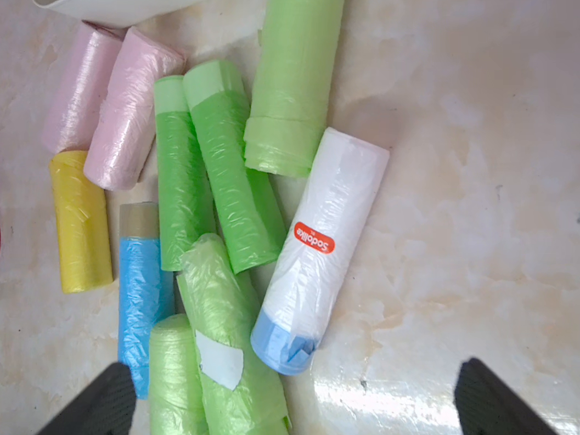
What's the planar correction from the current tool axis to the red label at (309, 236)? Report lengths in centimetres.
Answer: In the gripper's frame, pointing the fingers straight at the red label at (309, 236) calls for a shift of 1.2 centimetres to the right and 4.4 centimetres down.
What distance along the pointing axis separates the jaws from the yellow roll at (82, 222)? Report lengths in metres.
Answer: Estimated 0.236 metres.
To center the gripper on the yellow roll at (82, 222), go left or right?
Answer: Left, as far as I can tell.
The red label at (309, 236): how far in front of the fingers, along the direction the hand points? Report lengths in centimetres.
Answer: The red label at (309, 236): 12.2 centimetres.
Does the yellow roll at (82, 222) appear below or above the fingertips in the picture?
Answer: The yellow roll at (82, 222) appears above the fingertips in the picture.
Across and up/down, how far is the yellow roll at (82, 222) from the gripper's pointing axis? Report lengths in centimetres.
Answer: It's 20.2 centimetres to the left and 11.3 centimetres down.
